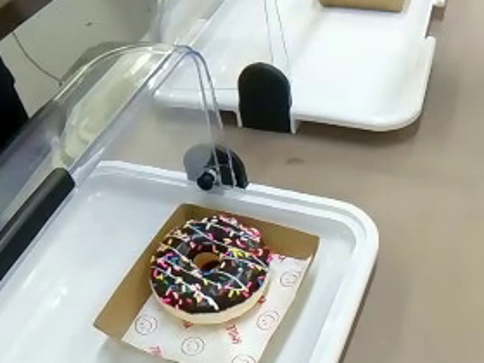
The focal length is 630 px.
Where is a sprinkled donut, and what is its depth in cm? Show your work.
Pixel: (210, 267)
Opposite edges: (151, 268), (268, 268)
Size in pixels = 268 - 151 = 117 px
Actual size: about 9.1 cm
Distance = focal length * actual size / size in pixels = 630 * 9.1 / 117 = 49.0 cm
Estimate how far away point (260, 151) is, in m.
0.613
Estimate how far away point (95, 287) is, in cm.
52.6
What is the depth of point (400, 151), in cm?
57.8
